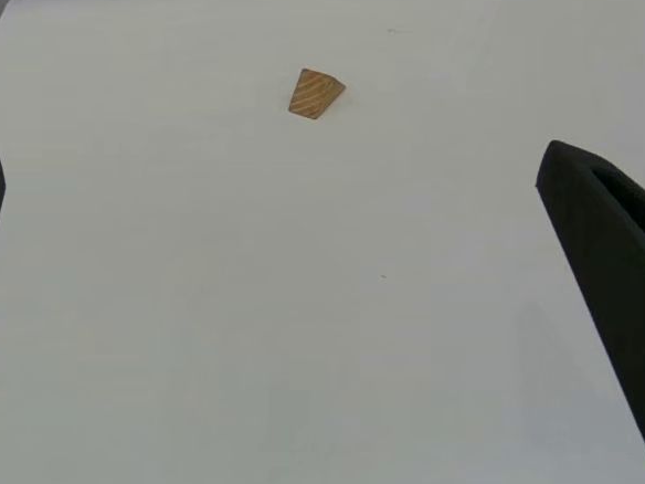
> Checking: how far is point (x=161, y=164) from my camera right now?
Maybe 49.0cm.
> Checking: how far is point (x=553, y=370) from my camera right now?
Maybe 38.1cm.
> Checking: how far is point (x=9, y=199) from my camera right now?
Maybe 46.4cm.
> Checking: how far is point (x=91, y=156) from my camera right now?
Maybe 49.6cm.
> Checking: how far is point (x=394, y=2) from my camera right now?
Maybe 64.1cm.
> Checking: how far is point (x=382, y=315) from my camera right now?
Maybe 40.4cm.
